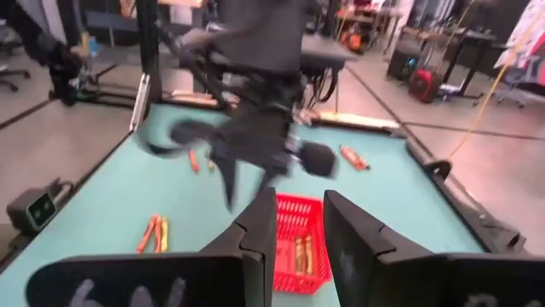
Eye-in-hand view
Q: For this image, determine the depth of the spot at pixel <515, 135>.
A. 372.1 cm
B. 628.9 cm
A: A.
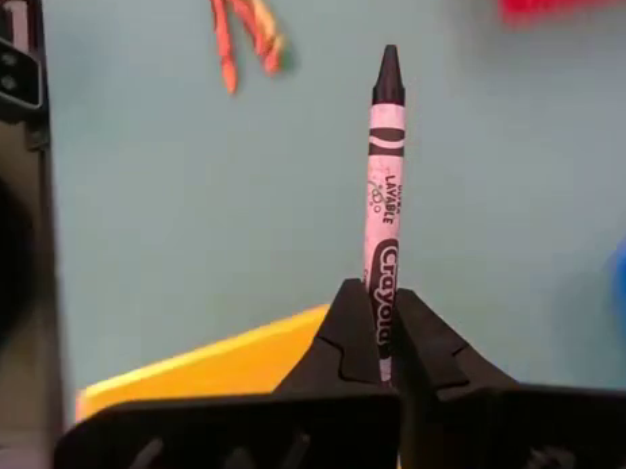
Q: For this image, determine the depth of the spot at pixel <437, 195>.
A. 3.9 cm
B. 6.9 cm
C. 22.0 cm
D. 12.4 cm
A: C.
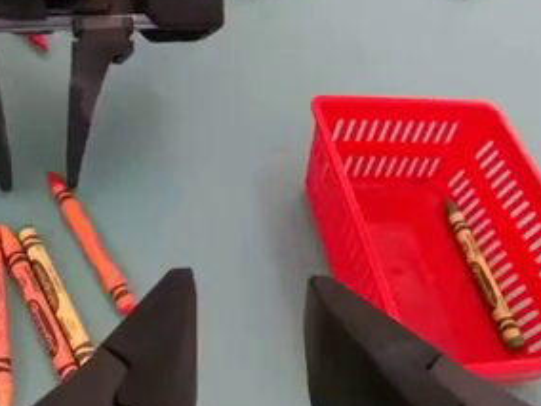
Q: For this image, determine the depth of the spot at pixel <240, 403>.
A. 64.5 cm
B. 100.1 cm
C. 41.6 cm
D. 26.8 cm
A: D.
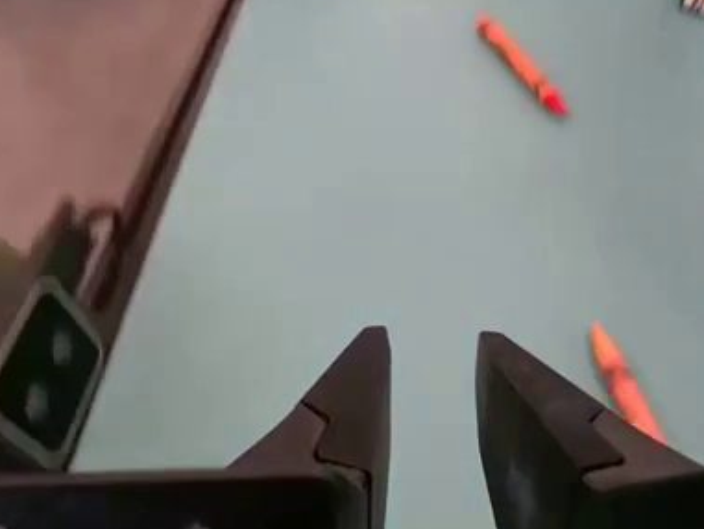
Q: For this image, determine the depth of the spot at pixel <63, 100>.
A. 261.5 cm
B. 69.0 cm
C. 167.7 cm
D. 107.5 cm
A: C.
